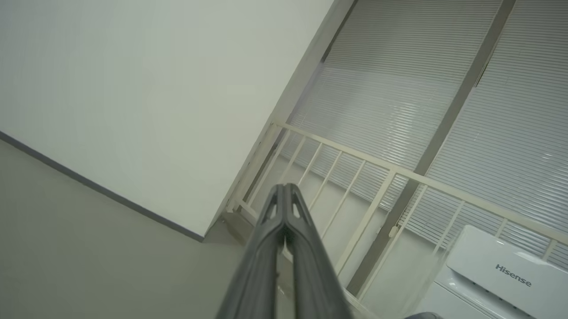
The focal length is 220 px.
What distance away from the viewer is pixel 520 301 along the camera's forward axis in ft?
1.20

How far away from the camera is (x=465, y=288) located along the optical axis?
0.41m

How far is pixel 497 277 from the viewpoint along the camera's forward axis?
0.40 meters

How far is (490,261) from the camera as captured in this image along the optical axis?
1.352 ft

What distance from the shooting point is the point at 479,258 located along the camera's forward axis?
42.2cm

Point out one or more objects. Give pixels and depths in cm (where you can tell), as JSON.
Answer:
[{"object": "pale railing", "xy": [355, 177]}, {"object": "white Hisense appliance", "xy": [501, 270], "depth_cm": 40.0}]

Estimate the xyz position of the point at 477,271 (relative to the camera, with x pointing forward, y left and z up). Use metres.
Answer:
(0.415, -0.386, -0.206)

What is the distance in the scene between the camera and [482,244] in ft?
1.41

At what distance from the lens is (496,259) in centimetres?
40.9

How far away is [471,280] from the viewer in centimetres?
41.6
